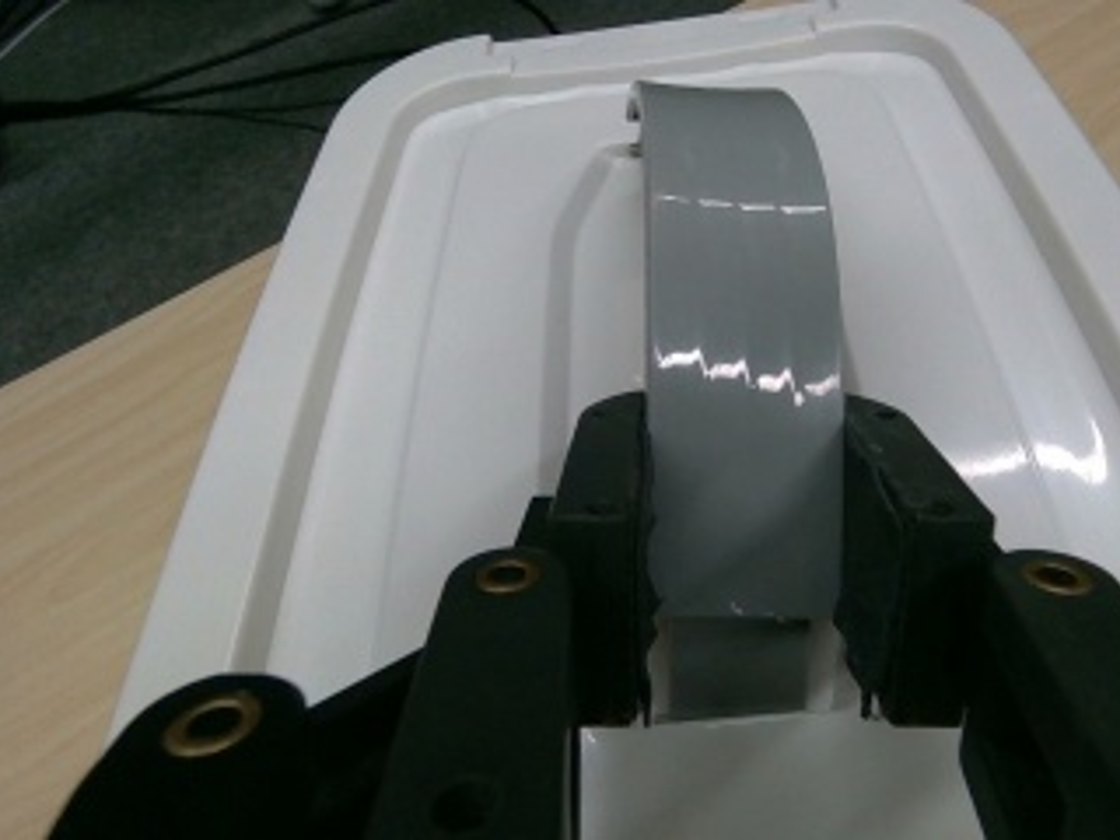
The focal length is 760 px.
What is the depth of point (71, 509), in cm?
31.1
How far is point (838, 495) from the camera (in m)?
0.101
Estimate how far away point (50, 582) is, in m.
0.297
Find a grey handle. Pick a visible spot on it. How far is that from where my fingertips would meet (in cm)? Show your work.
Where the fingertips would meet: pixel (739, 471), depth ≈ 11.4 cm
Grey handle: pixel (740, 351), depth ≈ 10.5 cm
Forward = object depth - fingertip depth = 10.5 - 11.4 = -0.9 cm
Right of the fingertips ≈ -0.1 cm
Down from the fingertips ≈ -1.7 cm
Distance = √(forward² + right² + down²) = √((-0.9)² + (-0.1)² + (-1.7)²) = 1.9 cm
